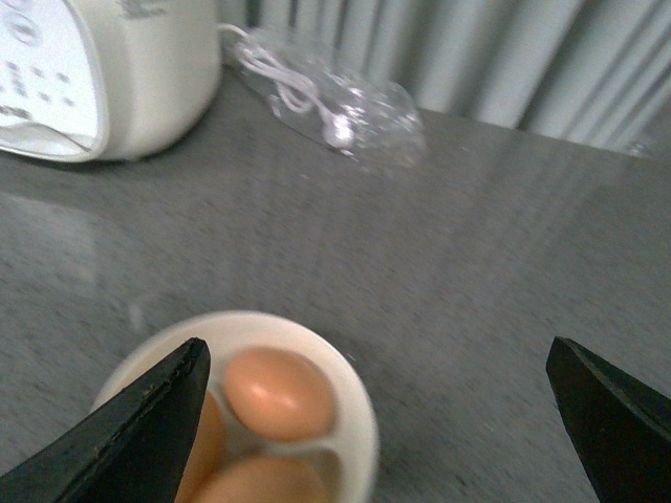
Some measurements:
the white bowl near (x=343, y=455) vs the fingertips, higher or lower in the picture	lower
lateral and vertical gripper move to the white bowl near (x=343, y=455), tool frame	left: 0.2in, down: 4.2in
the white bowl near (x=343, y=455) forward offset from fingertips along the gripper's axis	1.7in
